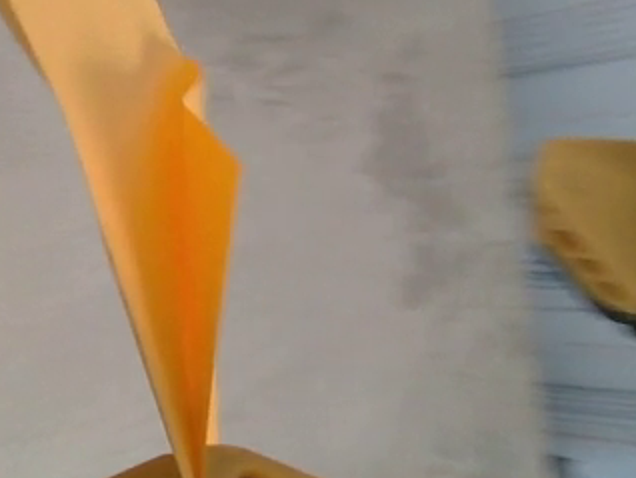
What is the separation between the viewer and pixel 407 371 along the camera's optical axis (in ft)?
1.596

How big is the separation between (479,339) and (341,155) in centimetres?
22.2

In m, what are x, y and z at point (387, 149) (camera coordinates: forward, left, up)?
(0.474, -0.040, 0.054)

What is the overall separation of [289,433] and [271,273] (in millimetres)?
77

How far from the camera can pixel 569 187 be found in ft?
0.810

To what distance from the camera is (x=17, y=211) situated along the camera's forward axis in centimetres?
24.5

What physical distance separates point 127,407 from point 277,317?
10.3 centimetres

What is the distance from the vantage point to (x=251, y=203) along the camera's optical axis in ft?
1.172

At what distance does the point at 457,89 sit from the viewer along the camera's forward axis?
1.868ft

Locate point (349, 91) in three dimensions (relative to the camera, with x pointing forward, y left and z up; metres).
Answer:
(0.436, -0.016, 0.082)

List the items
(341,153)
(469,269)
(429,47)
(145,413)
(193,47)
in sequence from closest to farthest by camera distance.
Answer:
1. (145,413)
2. (193,47)
3. (341,153)
4. (429,47)
5. (469,269)

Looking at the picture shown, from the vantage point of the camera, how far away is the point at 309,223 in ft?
1.304

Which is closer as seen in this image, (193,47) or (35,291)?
(35,291)

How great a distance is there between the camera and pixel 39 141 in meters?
0.253

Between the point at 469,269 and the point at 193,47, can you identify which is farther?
the point at 469,269

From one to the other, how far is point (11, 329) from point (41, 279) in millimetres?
20

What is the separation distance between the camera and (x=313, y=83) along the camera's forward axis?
0.405 metres
